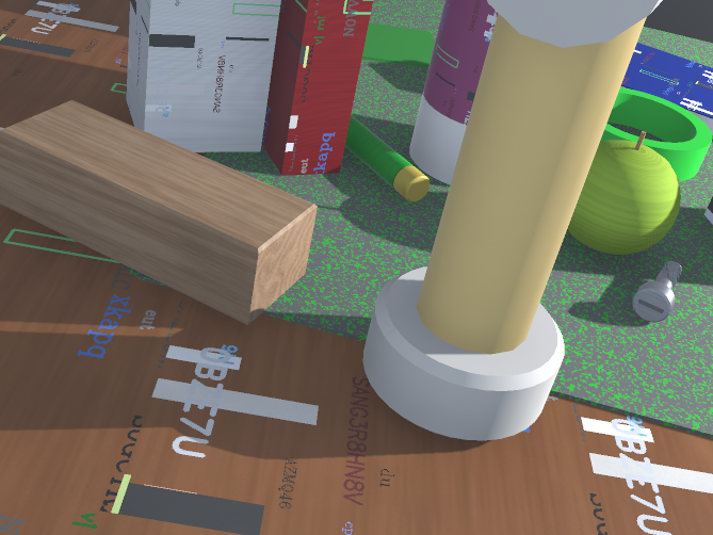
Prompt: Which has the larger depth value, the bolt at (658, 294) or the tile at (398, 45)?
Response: tile

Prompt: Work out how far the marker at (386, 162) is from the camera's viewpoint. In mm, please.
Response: 516

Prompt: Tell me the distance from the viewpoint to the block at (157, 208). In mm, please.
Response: 386

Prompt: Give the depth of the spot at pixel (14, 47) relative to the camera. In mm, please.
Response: 590

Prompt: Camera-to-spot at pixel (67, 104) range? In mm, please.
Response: 445

